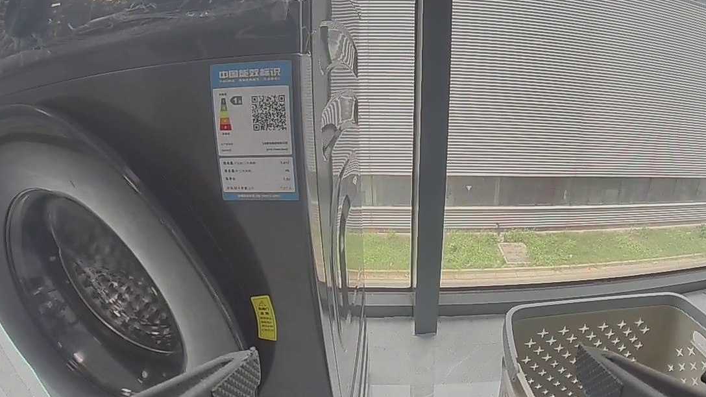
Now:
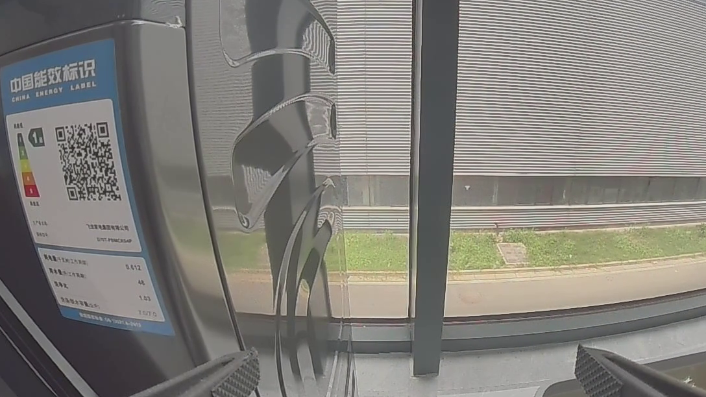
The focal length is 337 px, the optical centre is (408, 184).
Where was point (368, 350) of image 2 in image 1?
[375, 316]
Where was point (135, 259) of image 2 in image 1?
[284, 159]
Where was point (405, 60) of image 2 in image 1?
[407, 62]
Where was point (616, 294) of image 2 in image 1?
[597, 271]
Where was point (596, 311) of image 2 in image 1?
[578, 285]
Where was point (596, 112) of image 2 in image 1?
[571, 107]
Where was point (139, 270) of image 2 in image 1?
[286, 164]
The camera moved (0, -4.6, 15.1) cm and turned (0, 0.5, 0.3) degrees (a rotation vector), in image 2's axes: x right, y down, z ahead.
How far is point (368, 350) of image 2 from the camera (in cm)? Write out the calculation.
In image 1: (375, 316)
Lens distortion: too large to triangulate
Depth: about 85.3 cm
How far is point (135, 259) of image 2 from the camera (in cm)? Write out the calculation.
In image 1: (284, 159)
Lens distortion: too large to triangulate
Depth: about 9.9 cm
